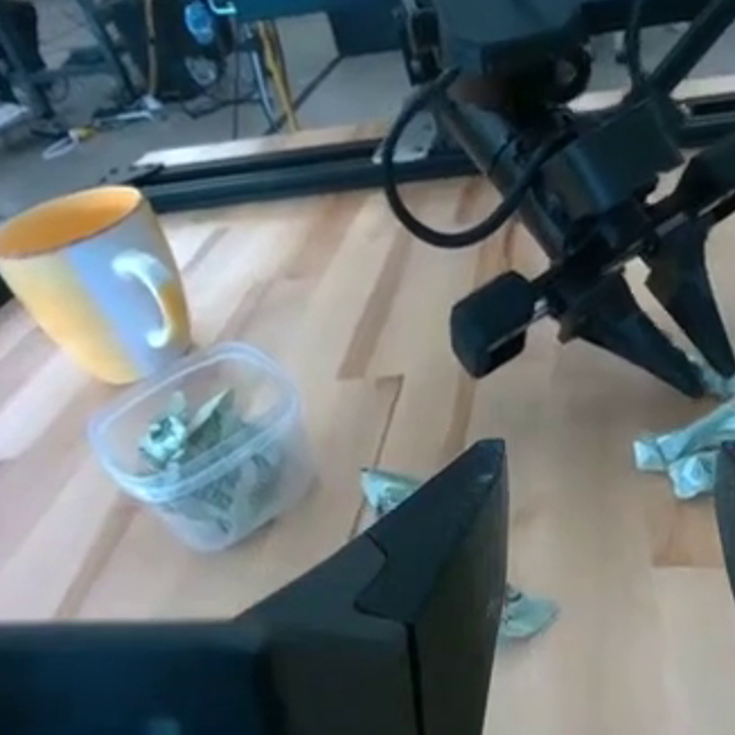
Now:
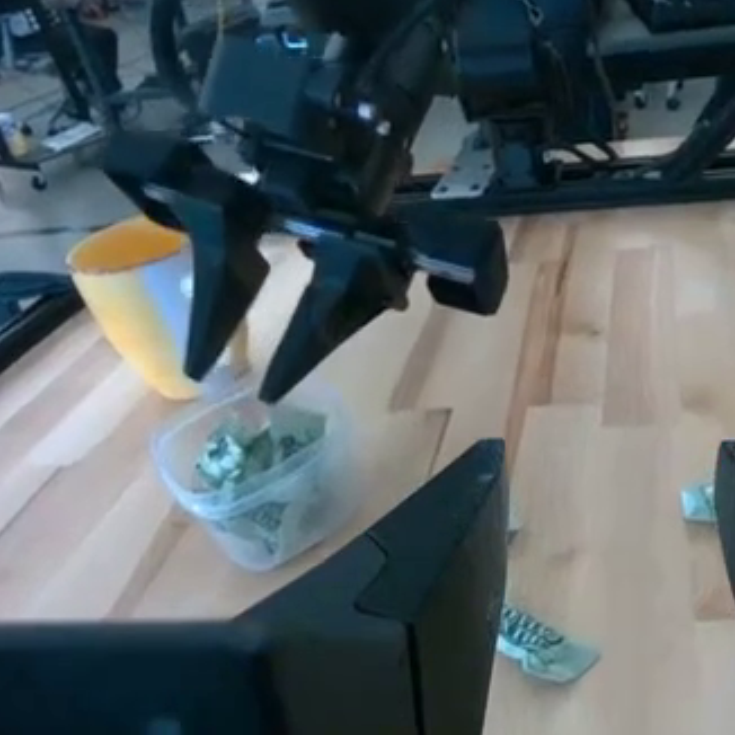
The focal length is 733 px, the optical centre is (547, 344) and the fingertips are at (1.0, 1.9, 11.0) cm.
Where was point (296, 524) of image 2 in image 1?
[248, 500]
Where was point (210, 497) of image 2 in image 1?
[155, 479]
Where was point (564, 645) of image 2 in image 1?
[523, 602]
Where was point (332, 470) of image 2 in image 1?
[283, 443]
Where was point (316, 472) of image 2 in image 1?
[267, 446]
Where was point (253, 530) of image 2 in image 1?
[204, 510]
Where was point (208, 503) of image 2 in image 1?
[153, 486]
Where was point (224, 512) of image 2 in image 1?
[170, 493]
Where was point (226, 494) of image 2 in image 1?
[171, 475]
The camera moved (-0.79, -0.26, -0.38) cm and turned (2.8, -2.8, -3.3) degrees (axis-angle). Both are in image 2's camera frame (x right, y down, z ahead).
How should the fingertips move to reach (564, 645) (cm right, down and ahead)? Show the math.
In image 1: (523, 602)
Lens distortion: small
Corrected for the turn = (523, 602) rotated by (-2.8, 2.8, 3.3) degrees = (543, 642)
Shift in x = 543 - 564 = -21 px
Pixels from centre = 543 - 547 = -4 px
Depth = (focal length * move right - pixels from centre * move ahead) / shift = (733 * (-0.79) - (-4) * (-0.38)) / (-21) = (-579.07 - 1.52) / (-21) = -580.59 / (-21) = 27.6 cm
Right of the camera = (x - centre x) * depth / focal length = (564 - 547) * 27.6 / 733 = 0.6 cm
Down from the camera = (y - centre y) * depth / focal length = (645 - 344) * 27.6 / 733 = 11.3 cm
Offset = (right, down, depth) - fingertips = (0.6, 11.3, 27.6) - (1.0, 1.9, 11.0) = (-0.4, 9.4, 16.6) cm
Would the fingertips close on that exact spot? no
